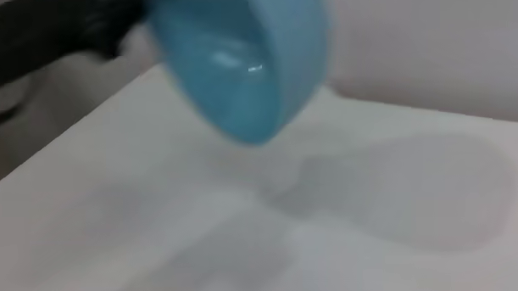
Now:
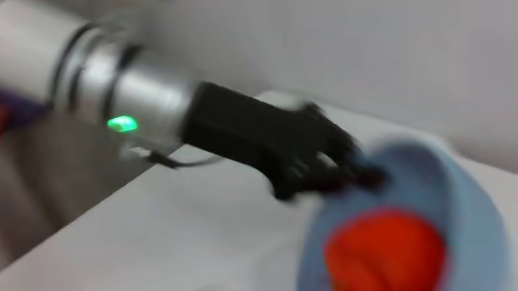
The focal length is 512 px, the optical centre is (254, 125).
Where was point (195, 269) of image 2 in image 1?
[79, 246]
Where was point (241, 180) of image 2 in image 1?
[124, 154]
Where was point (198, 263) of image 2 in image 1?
[82, 240]
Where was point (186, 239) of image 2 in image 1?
[69, 220]
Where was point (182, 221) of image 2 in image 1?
[64, 203]
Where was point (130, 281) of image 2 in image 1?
[10, 272]
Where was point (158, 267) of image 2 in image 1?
[39, 253]
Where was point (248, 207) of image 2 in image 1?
[133, 177]
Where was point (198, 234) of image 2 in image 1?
[81, 213]
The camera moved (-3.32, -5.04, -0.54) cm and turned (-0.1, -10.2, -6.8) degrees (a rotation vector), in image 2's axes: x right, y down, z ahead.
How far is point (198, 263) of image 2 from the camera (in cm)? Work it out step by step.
Match in image 1: (82, 240)
Lens distortion: small
With the camera's turn undone = (82, 240) rotated by (0.1, 10.2, 6.8) degrees = (167, 219)
Parallax in y = 219 − 263 = -44 px
Pixels from centre = 219 − 125 = 94 px
Depth = (focal length × move down − pixels from centre × move ahead) ÷ parallax = (512 × (-5.04) − 94 × (-0.54)) ÷ (-44) = (-2580.48 − (-50.76)) ÷ (-44) = -2529.72 ÷ (-44) = 57.5 cm
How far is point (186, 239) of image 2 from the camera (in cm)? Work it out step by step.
Match in image 1: (69, 220)
Lens distortion: small
With the camera's turn undone = (69, 220) rotated by (0.1, 10.2, 6.8) degrees = (157, 198)
Parallax in y = 198 − 239 = -41 px
Pixels from centre = 198 − 125 = 73 px
Depth = (focal length × move down − pixels from centre × move ahead) ÷ parallax = (512 × (-5.04) − 73 × (-0.54)) ÷ (-41) = (-2580.48 − (-39.42)) ÷ (-41) = -2541.06 ÷ (-41) = 62.0 cm
